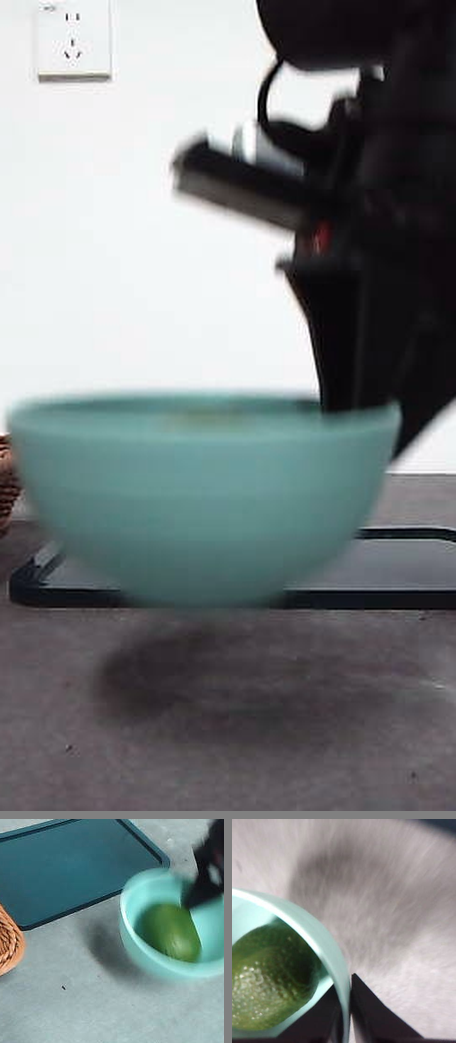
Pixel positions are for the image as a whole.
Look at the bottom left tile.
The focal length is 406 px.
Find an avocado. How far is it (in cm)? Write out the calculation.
Location: (171, 930)
Edges: (143, 932), (197, 932)
Span in pixels = 197 - 143 = 54 px
Actual span ≈ 5.5 cm
Depth = focal length * actual span / span in pixels = 406 * 5.5 / 54 = 41.4 cm
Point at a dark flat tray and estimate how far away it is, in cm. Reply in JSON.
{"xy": [64, 860], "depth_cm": 55.4}
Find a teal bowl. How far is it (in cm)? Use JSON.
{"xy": [134, 911], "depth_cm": 42.8}
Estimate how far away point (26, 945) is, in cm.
45.7
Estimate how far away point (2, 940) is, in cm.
39.4
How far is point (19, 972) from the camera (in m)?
0.432
